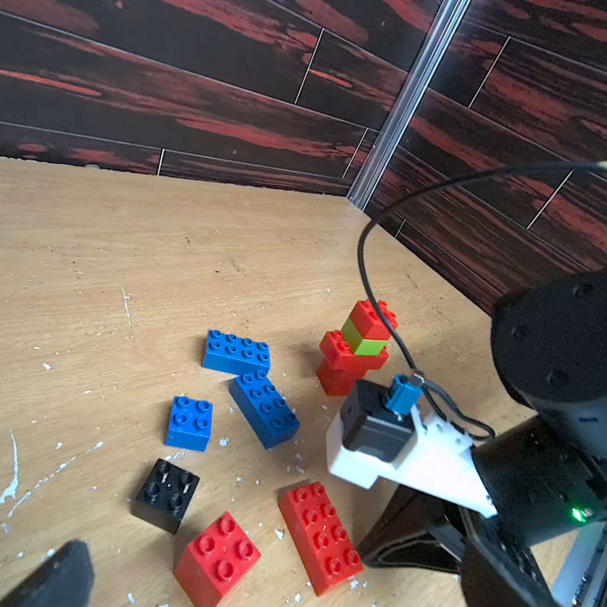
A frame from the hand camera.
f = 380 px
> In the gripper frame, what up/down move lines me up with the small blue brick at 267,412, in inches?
It's 4.1 in down.
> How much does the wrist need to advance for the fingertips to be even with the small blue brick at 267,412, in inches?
7.6 in ahead.
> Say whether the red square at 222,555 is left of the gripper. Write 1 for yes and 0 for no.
1
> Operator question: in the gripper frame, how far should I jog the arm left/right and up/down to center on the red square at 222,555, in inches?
You'd move 0.9 in left and 4.2 in down.
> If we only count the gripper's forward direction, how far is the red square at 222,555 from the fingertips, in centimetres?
Around 7.5 cm forward.
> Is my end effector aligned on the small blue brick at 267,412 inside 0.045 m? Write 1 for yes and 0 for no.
0
